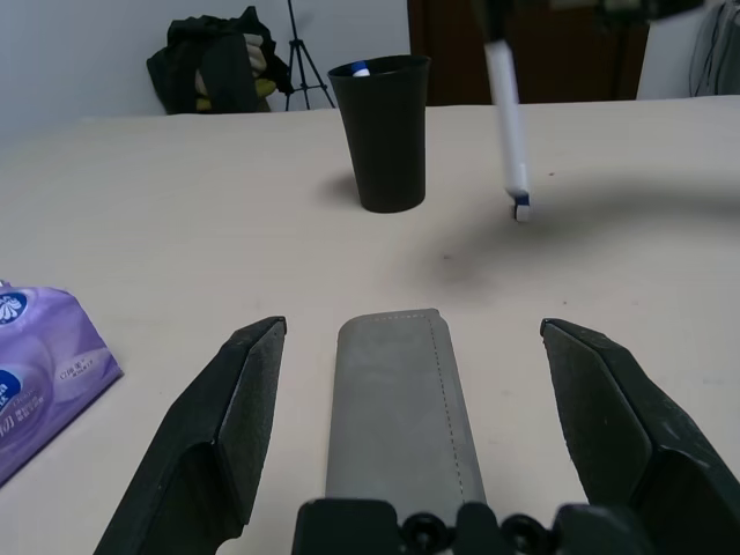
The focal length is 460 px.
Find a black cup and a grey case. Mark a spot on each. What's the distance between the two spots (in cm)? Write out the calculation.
Black cup: at (384, 103), depth: about 34.1 cm
Grey case: at (401, 450), depth: about 17.2 cm
Difference in the image plane: about 19.8 cm
Depth difference = 34.1 - 17.2 = 16.9 cm
Total distance = sqrt(difference in the image plane^2 + depth difference^2) = sqrt(19.8^2 + 16.9^2) = 26.0 cm
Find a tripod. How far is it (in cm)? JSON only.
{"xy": [296, 45], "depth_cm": 224.7}
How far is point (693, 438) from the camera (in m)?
0.075
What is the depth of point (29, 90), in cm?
133.1
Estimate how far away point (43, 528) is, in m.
0.194
